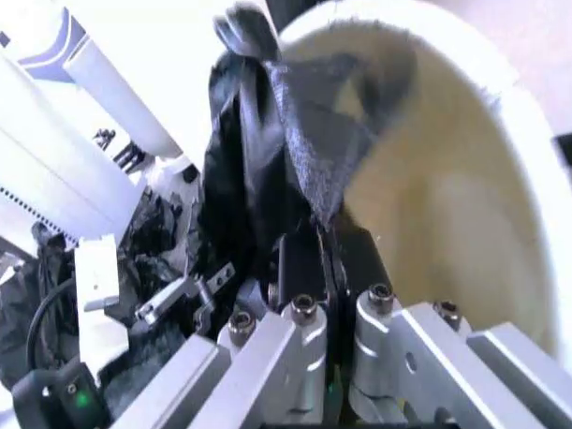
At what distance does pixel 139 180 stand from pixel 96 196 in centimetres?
19.2

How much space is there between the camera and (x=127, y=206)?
119.7cm

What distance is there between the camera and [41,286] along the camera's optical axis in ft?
2.49

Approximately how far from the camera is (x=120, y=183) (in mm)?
1184

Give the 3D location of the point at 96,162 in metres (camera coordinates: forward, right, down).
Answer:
(1.119, -0.705, -0.145)

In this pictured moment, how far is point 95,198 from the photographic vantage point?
1099 mm

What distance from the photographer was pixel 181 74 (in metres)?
0.62

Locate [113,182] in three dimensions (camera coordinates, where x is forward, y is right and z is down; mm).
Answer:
(1163, -667, -94)

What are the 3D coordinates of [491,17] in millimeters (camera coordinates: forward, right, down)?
(403, 275, -198)

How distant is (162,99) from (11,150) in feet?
1.99

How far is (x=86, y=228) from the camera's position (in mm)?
1060

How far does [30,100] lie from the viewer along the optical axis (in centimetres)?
96.7

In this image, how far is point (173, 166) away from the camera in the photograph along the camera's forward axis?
3.752 ft

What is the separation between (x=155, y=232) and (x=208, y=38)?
640mm

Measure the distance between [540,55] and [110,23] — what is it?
0.72 m

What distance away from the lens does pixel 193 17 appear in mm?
525
